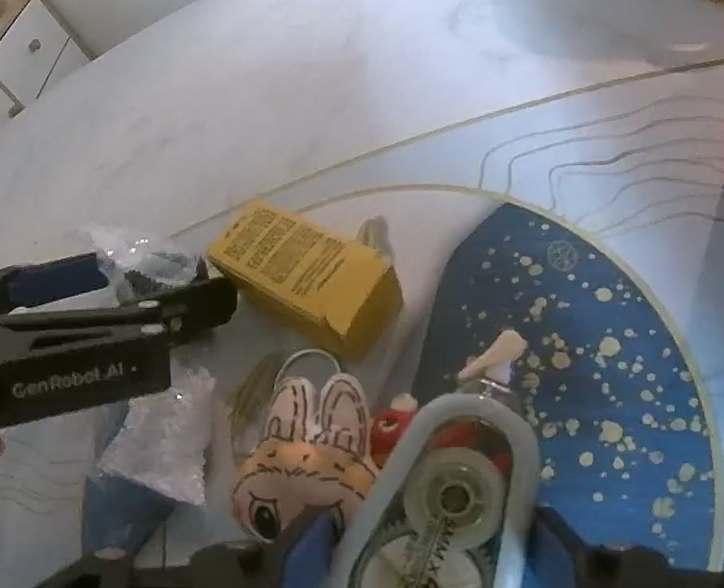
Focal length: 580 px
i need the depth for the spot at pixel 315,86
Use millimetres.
305
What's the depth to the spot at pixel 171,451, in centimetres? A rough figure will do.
19
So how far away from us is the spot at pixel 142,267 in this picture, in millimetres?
220
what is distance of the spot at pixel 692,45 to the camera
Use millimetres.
228
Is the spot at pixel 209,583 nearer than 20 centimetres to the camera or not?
Yes
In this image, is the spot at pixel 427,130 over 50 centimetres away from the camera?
No
